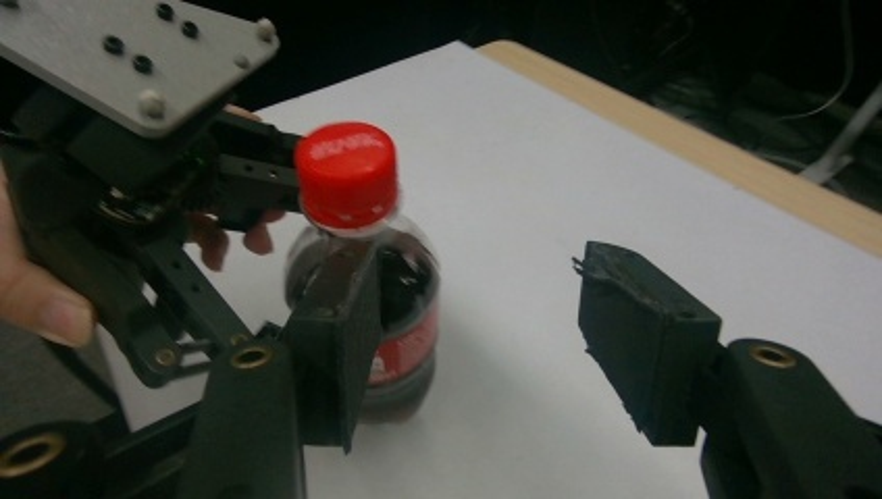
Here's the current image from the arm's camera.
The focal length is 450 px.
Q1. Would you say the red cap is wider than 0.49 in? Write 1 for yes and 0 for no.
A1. 1

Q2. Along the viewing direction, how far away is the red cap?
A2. In this image, the depth of the red cap is roughly 5.3 in.

